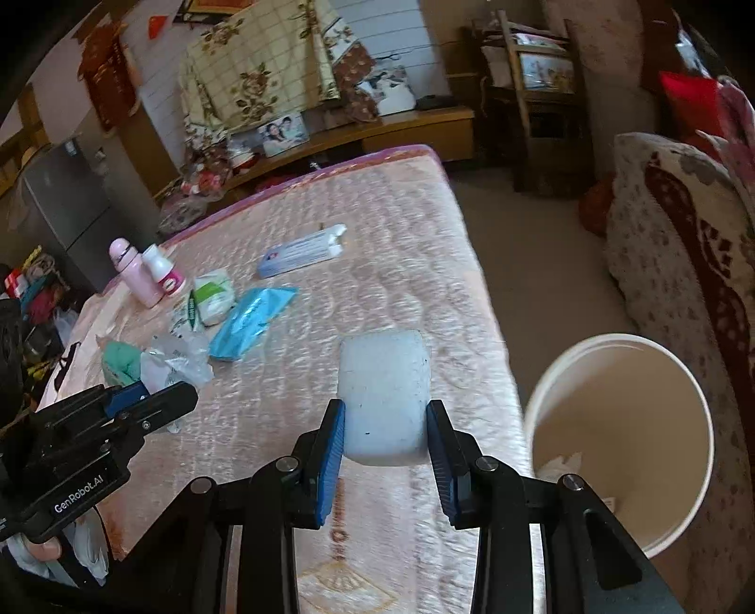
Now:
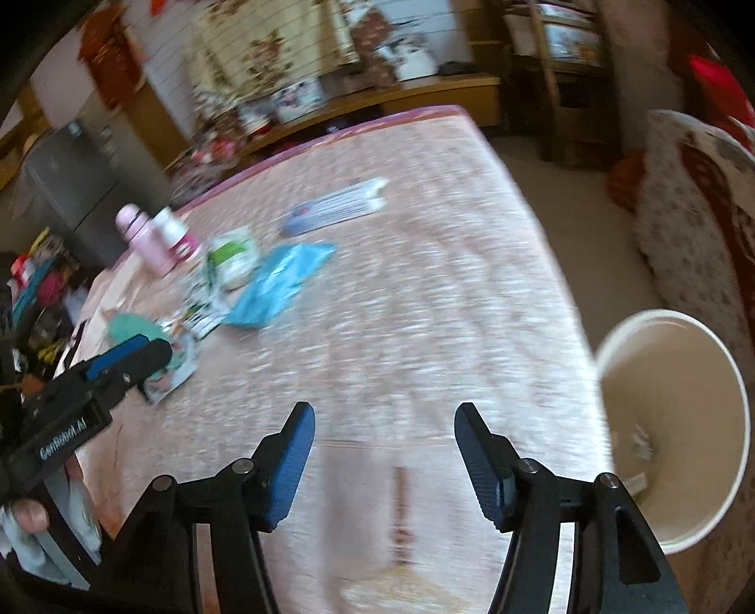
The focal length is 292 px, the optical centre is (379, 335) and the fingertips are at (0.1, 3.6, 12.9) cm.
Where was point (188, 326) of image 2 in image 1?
[173, 356]
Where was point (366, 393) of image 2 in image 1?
[314, 416]
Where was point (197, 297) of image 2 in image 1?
[180, 331]
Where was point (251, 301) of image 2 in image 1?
[226, 337]
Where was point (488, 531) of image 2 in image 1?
[413, 534]
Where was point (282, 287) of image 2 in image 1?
[252, 326]
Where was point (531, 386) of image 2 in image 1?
[454, 411]
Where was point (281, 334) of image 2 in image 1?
[249, 367]
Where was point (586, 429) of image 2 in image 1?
[504, 449]
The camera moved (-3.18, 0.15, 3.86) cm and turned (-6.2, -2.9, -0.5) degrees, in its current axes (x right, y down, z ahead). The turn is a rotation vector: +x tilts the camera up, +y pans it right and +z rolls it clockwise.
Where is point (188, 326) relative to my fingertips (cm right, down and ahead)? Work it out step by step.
Match in image 1: (173, 356)
Lens distortion: too large to triangulate
Depth ≈ 26.4 cm
Right of the camera ≈ -20.4 cm
Down from the camera ≈ -1.0 cm
Offset = (right, down, depth) - fingertips = (-20.4, -1.0, 26.4) - (0.1, 3.6, 12.9) = (-20.5, -4.6, 13.5) cm
Would the fingertips close on that exact spot? no
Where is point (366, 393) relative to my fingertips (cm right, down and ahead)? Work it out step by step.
Match in image 1: (314, 416)
Lens distortion: too large to triangulate
Depth ≈ 19.3 cm
Right of the camera = (x - centre x) · depth / focal length = (366 - 379) · 19.3 / 292 = -0.9 cm
Down from the camera = (y - centre y) · depth / focal length = (393 - 335) · 19.3 / 292 = 3.8 cm
Offset = (right, down, depth) - fingertips = (-0.9, 3.8, 19.3) - (0.1, 3.6, 12.9) = (-1.0, 0.2, 6.4) cm
Would the fingertips close on that exact spot? no
